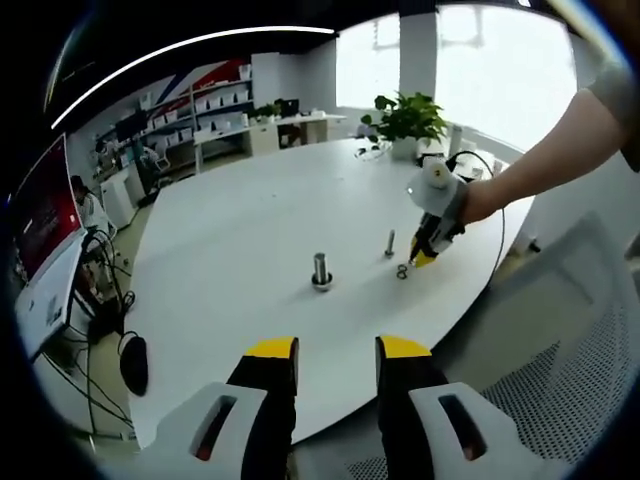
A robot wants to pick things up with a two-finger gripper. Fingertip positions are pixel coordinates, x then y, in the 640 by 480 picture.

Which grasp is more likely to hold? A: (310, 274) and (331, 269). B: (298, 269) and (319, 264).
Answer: A

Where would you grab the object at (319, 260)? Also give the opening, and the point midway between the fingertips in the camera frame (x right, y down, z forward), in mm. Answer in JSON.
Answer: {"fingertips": [[304, 277], [337, 265]], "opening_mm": 58, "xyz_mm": [-19, 44, 341]}

